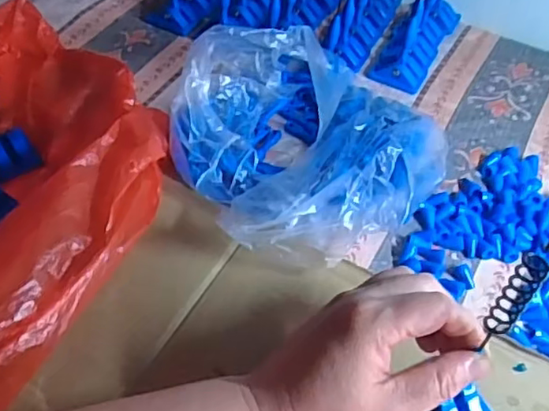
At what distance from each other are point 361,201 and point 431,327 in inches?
4.73

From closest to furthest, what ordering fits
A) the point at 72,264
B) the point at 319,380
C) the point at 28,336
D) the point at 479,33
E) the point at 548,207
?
the point at 319,380
the point at 28,336
the point at 72,264
the point at 548,207
the point at 479,33

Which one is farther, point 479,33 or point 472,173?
point 479,33

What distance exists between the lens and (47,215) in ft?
1.182

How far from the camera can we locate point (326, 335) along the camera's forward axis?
0.949 feet

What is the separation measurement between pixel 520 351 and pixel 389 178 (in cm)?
13.2

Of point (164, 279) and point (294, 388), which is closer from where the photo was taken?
point (294, 388)

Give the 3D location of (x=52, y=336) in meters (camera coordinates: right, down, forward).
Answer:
(-0.122, 0.072, 0.330)

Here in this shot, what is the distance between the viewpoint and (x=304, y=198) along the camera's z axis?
0.398 meters

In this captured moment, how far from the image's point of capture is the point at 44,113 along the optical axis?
466 millimetres

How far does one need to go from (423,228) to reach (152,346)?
20.0 cm

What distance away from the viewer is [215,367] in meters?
0.350

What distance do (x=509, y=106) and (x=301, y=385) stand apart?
13.81 inches

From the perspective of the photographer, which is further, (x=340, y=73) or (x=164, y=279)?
(x=340, y=73)

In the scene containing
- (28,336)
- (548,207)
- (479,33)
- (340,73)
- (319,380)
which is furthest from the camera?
(479,33)

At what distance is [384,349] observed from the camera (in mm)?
283

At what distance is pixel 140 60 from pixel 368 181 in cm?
25.3

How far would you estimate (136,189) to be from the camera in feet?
1.286

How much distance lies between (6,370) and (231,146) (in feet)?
0.663

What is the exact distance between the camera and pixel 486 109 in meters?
0.520

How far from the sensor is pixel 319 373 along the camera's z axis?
0.920ft

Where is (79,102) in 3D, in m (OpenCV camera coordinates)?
(-0.152, -0.080, 0.470)

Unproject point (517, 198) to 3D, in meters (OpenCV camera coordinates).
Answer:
(0.173, -0.005, 0.437)
